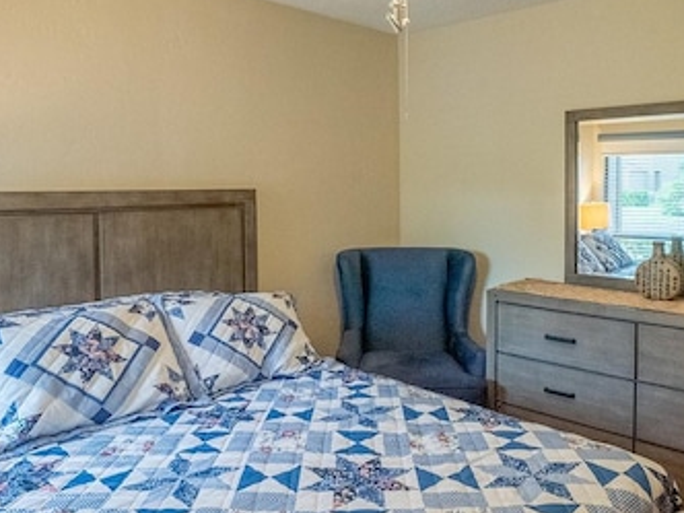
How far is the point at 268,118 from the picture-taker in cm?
310

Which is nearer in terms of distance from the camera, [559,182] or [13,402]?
[13,402]

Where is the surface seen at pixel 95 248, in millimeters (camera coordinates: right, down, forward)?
(-995, -47, 2499)

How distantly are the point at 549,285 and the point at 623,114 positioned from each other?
940 mm

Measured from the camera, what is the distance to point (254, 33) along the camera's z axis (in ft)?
9.78

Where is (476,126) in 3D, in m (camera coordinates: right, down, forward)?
(0.81, -0.78, 3.42)

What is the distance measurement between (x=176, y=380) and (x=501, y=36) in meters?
2.49

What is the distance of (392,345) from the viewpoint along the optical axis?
133 inches

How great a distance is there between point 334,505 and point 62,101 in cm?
192

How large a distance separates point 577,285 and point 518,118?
0.97 meters

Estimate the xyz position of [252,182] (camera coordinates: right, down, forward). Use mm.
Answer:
(-454, -392, 3063)

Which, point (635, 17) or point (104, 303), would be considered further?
point (635, 17)

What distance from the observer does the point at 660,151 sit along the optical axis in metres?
2.73

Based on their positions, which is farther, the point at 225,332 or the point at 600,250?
the point at 600,250

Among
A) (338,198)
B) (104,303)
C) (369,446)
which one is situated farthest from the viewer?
(338,198)

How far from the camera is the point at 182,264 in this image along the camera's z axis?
2.75m

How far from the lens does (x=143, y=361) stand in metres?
2.06

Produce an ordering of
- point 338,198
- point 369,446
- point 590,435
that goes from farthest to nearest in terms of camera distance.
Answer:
point 338,198 > point 590,435 > point 369,446

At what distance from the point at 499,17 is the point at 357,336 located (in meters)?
1.96

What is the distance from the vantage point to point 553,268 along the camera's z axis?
10.4 feet

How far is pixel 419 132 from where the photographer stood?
3718 millimetres

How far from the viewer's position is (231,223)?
294 centimetres

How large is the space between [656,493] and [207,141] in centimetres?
229
